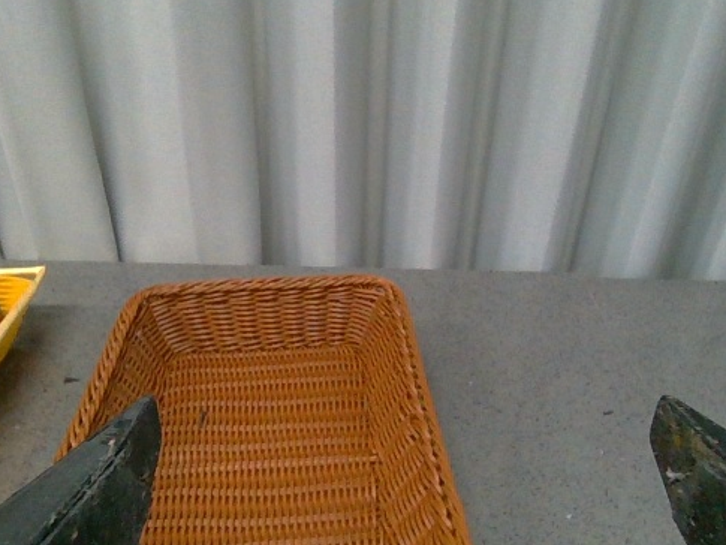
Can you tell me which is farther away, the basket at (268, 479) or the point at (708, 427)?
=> The basket at (268, 479).
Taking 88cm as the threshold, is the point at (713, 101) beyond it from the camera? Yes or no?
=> No.
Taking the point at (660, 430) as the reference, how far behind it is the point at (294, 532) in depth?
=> 28.3cm.
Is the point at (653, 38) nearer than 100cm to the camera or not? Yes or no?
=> Yes.
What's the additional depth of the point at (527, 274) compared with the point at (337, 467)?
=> 28.7cm.
